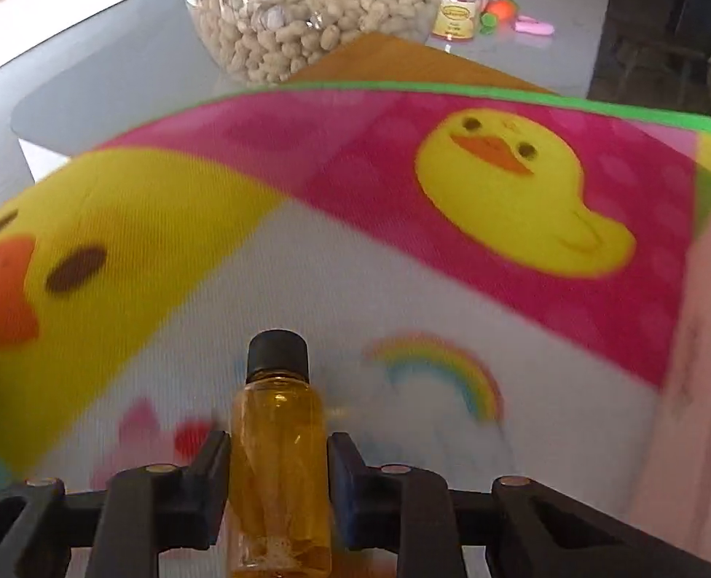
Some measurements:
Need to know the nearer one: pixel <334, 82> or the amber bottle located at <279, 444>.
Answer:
The amber bottle located at <279, 444>
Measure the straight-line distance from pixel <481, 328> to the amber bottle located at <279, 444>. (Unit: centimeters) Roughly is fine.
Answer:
11 centimeters
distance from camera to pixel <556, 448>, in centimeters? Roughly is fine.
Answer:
18 centimeters
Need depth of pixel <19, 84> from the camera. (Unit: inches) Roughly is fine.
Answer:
54 inches
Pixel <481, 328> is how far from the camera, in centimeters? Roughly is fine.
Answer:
21 centimeters
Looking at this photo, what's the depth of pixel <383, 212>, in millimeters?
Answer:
247 millimeters
